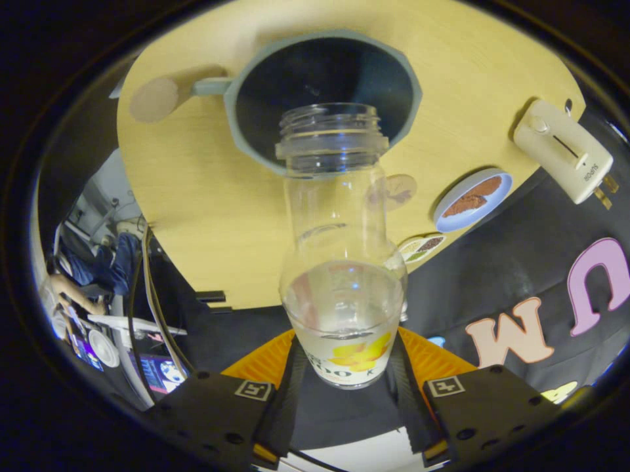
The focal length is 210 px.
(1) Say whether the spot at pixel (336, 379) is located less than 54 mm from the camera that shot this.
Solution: no
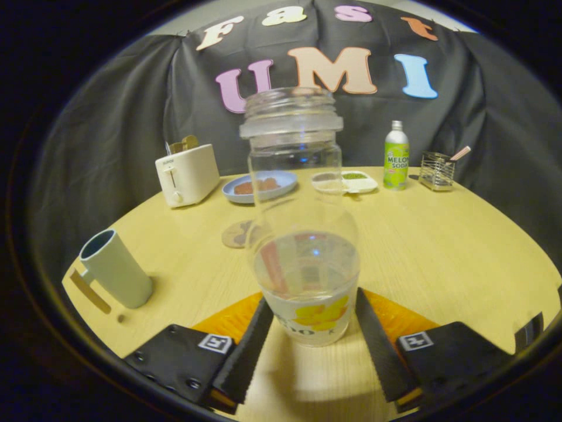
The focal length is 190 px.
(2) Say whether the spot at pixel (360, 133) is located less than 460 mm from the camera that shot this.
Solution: no
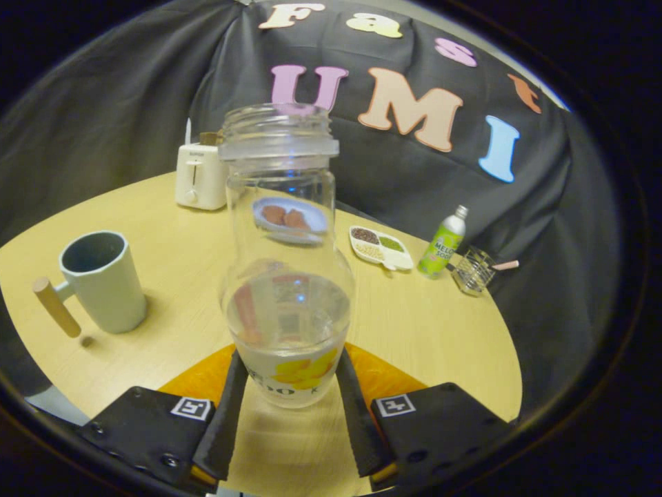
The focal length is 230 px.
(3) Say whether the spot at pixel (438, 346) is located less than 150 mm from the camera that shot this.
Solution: no
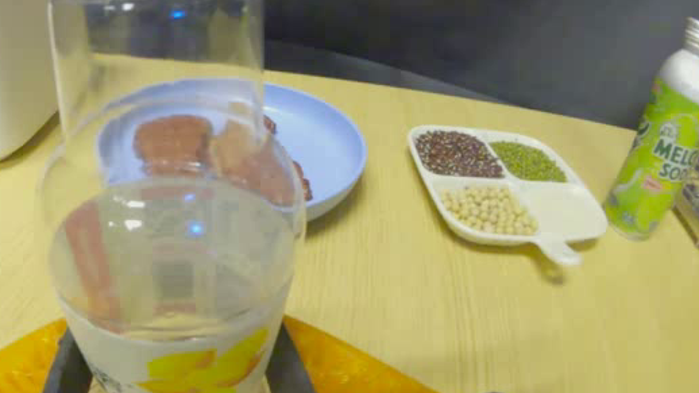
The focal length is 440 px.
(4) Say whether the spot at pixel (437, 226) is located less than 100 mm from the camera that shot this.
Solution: no
